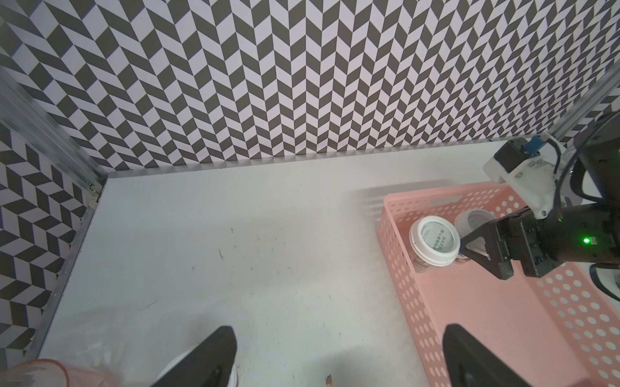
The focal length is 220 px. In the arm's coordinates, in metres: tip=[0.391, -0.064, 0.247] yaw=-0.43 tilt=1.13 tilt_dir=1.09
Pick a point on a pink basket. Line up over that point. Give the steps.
Pink basket: pixel (547, 323)
Spot straight below the gripper: (308, 364)
Gap right in the picture ≈ 0.377 m
Gap up in the picture ≈ 0.051 m
Picture right, in the arm's axes = (cos(yaw), sin(yaw)) = (cos(-0.43), sin(-0.43)) = (0.909, -0.417)
Picture up, in the arm's axes = (-sin(yaw), cos(yaw)) = (0.417, 0.909)
Move = gap right * picture right + gap up * picture up = 0.377 * (0.909, -0.417) + 0.051 * (0.417, 0.909) = (0.364, -0.111) m
Target = tip + move = (0.391, -0.064) + (0.364, -0.111) = (0.755, -0.175) m
Length of the move = sqrt(0.364^2 + (-0.111)^2) = 0.381 m
Lined up already (within 0.02 m)? 0.381 >= 0.02, so no
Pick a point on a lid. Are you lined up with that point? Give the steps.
Lid: pixel (433, 234)
Spot straight below the gripper: (308, 364)
Gap right in the picture ≈ 0.177 m
Gap up in the picture ≈ 0.147 m
Picture right, in the arm's axes = (cos(yaw), sin(yaw)) = (cos(-0.43), sin(-0.43)) = (0.909, -0.417)
Picture up, in the arm's axes = (-sin(yaw), cos(yaw)) = (0.417, 0.909)
Move = gap right * picture right + gap up * picture up = 0.177 * (0.909, -0.417) + 0.147 * (0.417, 0.909) = (0.222, 0.060) m
Target = tip + move = (0.391, -0.064) + (0.222, 0.060) = (0.613, -0.004) m
Length of the move = sqrt(0.222^2 + 0.060^2) = 0.230 m
Lined up (within 0.02 m)? 0.230 >= 0.02, so no
